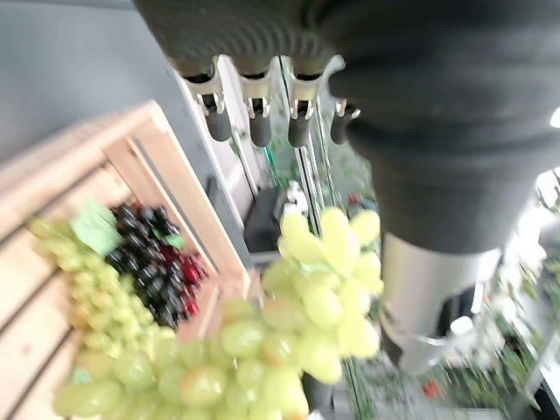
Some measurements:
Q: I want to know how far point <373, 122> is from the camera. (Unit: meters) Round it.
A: About 0.06 m
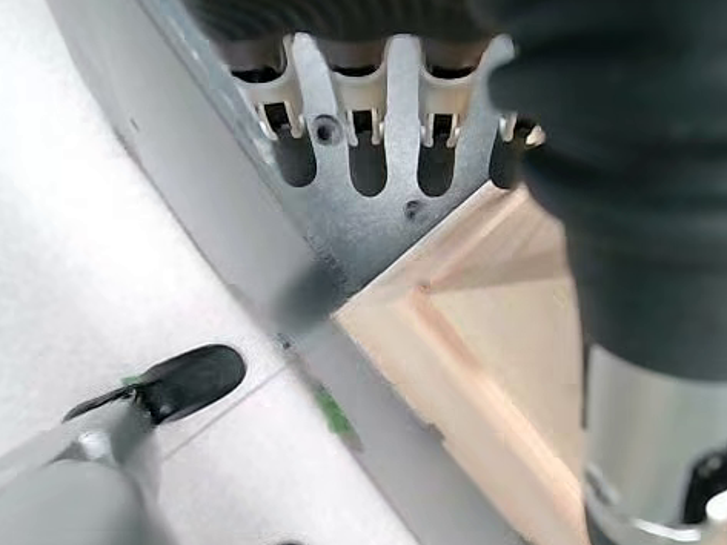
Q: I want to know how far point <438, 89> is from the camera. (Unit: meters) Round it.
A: About 0.14 m
